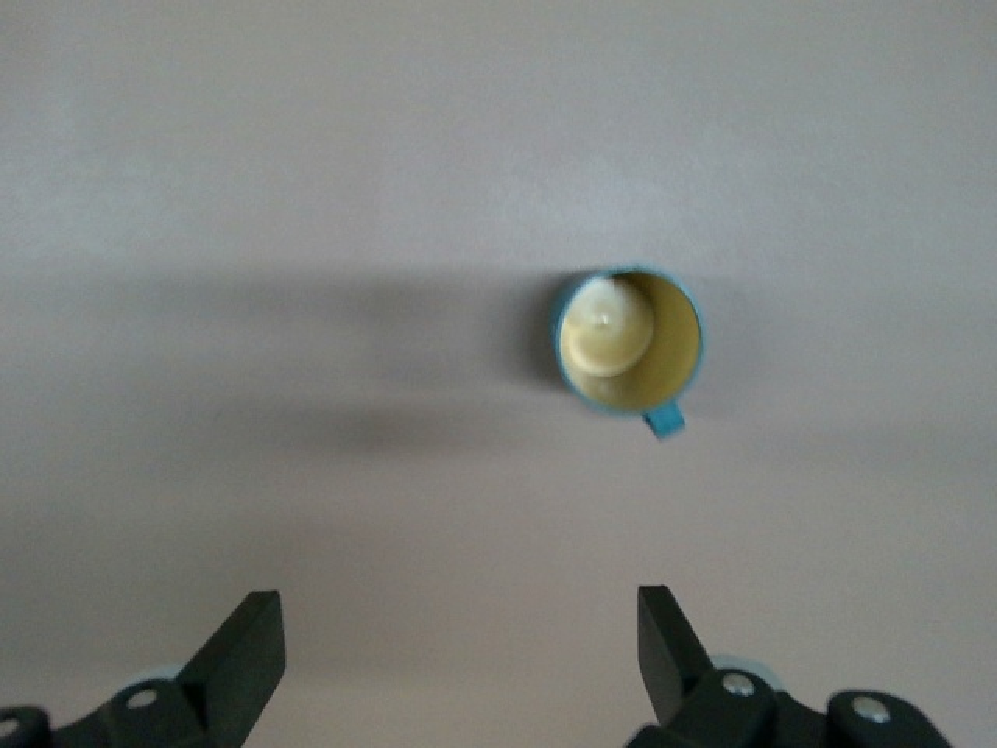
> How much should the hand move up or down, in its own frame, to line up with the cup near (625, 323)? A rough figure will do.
Up by 7 cm
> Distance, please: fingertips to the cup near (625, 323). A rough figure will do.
Approximately 28 cm
